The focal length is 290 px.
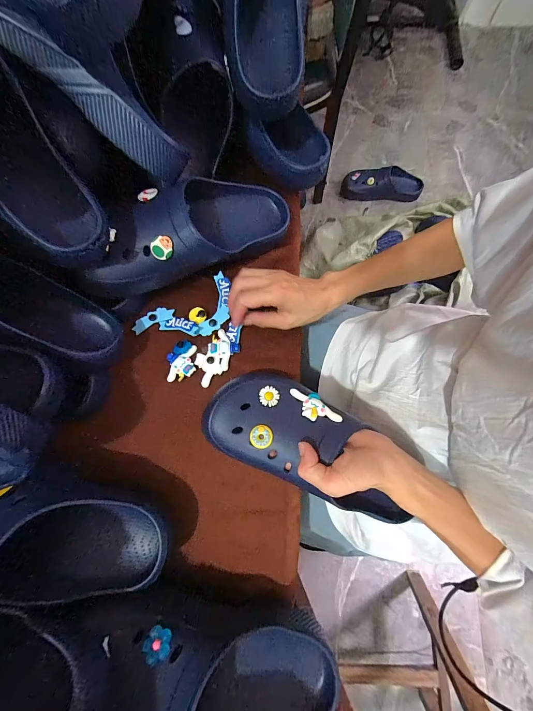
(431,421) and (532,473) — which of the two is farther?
(431,421)

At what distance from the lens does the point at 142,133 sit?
0.303 meters

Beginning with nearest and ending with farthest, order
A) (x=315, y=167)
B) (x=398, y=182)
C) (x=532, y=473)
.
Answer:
1. (x=532, y=473)
2. (x=315, y=167)
3. (x=398, y=182)

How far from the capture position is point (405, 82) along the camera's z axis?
1.340 m

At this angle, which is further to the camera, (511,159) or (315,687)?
(511,159)

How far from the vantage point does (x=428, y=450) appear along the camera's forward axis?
1.180 feet

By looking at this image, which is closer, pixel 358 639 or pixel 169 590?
pixel 169 590

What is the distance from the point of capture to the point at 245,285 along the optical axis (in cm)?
35.4

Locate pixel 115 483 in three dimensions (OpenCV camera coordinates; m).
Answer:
(-0.179, 0.151, 0.344)

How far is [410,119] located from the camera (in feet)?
4.284

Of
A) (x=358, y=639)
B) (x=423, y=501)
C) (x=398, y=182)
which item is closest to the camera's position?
(x=423, y=501)

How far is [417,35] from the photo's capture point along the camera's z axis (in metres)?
1.366

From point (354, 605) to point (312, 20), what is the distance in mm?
1575

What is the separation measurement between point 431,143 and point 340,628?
186.1 cm

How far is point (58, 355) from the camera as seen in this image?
33.0 cm

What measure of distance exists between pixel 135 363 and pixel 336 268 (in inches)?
32.95

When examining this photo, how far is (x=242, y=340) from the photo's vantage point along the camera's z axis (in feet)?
1.348

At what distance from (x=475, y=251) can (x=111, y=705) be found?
1.884ft

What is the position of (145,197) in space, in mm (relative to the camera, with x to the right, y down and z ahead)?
(-147, -191, 352)

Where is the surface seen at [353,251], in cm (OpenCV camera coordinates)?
(30.7, -36.6, 102.3)

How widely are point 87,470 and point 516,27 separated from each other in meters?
2.433

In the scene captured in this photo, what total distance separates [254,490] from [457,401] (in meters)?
0.266

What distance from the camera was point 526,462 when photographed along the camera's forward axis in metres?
0.224
